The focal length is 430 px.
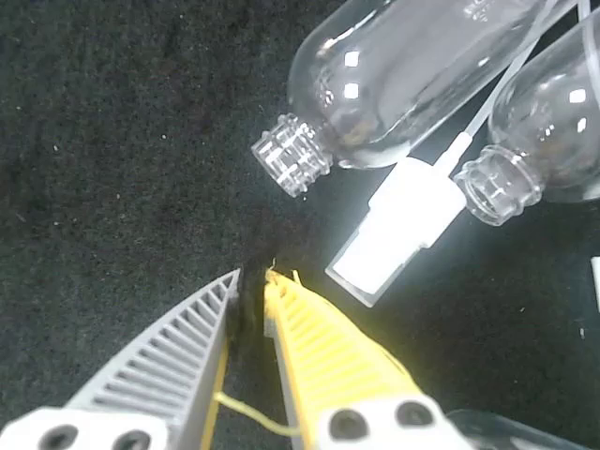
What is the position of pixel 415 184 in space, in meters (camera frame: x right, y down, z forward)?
(0.036, -0.010, 0.122)

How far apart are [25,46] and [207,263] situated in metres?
0.098

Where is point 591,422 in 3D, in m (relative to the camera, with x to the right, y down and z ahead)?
(0.093, 0.063, 0.131)

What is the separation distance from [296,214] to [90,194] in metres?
0.069

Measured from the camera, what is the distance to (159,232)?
0.452 feet

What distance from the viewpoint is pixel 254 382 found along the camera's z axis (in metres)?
0.130

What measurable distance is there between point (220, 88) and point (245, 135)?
0.018 meters

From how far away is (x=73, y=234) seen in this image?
0.140 m

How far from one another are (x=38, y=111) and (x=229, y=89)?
2.56 inches

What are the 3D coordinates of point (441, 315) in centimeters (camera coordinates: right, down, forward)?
(4.8, 3.0, 13.5)

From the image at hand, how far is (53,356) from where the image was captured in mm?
133

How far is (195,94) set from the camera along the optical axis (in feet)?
0.470

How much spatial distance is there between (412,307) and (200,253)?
7.0 centimetres

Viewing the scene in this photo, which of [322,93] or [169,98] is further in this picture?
[169,98]

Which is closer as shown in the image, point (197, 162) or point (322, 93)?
point (322, 93)

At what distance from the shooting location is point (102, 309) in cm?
13.4

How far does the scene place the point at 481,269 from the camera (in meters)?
0.135

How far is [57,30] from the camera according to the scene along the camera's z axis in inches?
5.77

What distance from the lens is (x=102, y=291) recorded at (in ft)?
0.440

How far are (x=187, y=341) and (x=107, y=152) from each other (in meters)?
0.077
